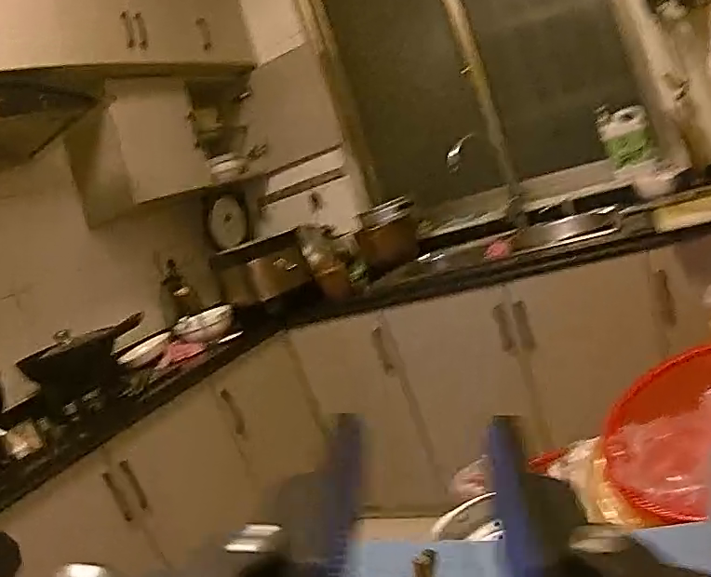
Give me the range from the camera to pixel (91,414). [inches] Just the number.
50.4
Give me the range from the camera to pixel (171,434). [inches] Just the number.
52.3
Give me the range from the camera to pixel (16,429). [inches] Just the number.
42.5
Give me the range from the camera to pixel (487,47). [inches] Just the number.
72.6
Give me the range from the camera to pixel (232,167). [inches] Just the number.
85.2
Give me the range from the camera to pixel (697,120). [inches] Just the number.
57.4
